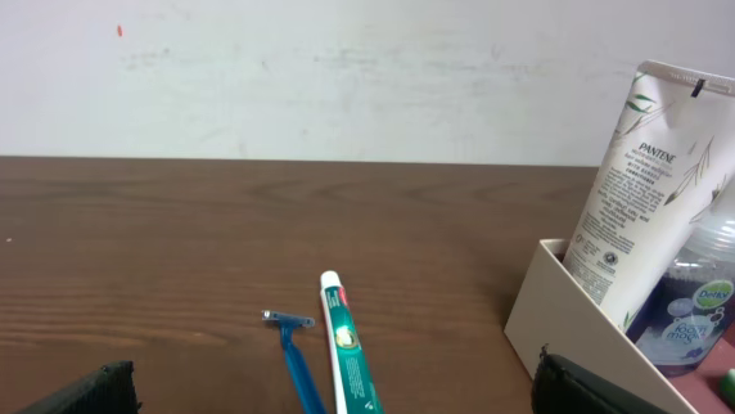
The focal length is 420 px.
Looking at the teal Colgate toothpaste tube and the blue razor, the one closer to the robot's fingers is the teal Colgate toothpaste tube.
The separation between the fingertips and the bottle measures 0.296 m.
